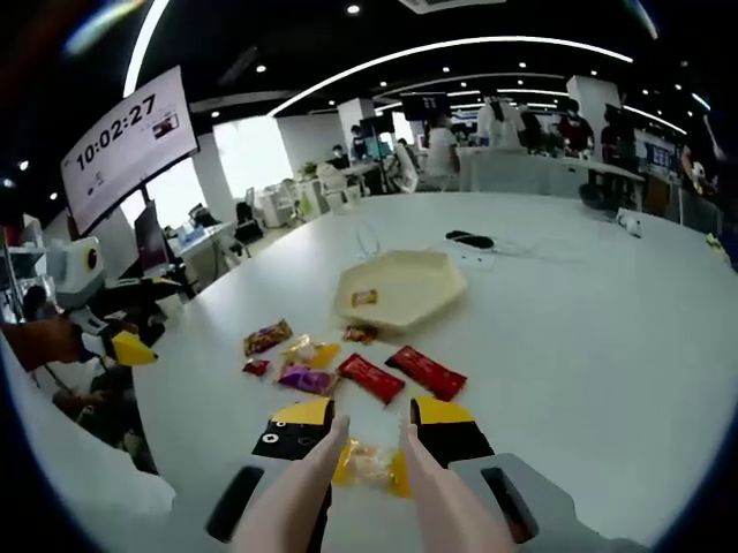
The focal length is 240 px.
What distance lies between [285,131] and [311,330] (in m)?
6.262

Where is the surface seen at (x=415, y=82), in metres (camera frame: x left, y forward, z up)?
(-0.985, 4.179, 4.770)

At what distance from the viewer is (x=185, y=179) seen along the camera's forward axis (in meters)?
3.299

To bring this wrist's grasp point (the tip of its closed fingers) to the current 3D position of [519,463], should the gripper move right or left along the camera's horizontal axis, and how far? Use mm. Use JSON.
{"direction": "right", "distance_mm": 33}

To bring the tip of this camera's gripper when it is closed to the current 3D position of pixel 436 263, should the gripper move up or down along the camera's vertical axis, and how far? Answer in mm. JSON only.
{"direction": "up", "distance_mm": 95}

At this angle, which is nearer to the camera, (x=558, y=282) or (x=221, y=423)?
(x=221, y=423)

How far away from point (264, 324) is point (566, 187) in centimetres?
138.1

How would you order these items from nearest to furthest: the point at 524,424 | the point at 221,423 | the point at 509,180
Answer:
the point at 524,424
the point at 221,423
the point at 509,180

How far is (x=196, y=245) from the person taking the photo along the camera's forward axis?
1.729 m

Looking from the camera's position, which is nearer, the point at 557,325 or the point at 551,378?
the point at 551,378

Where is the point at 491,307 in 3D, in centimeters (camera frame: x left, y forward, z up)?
(-17.0, 32.2, -3.1)

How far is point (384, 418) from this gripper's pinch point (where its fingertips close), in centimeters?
12.1

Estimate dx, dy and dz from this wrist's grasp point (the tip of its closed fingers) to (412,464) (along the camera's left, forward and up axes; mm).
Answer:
(-2, -60, -7)

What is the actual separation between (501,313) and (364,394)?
21.0 cm

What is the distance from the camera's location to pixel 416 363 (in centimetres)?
25.9

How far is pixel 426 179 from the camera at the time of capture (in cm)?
206.2

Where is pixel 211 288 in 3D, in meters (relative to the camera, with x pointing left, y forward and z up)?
(0.503, 0.637, -0.010)

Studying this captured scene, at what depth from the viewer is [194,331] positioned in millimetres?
443

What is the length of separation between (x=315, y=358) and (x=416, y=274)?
230 mm

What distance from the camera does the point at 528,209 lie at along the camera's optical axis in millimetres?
624

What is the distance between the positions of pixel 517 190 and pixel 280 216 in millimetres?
4430

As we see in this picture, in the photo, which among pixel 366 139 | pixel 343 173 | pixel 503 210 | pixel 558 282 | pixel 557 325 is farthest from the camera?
pixel 366 139

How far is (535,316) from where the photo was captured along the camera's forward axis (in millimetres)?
281

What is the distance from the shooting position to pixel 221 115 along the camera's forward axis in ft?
11.222

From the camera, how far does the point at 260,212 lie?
4.524 meters

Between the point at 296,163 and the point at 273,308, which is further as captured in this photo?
the point at 296,163

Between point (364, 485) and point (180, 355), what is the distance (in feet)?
1.466
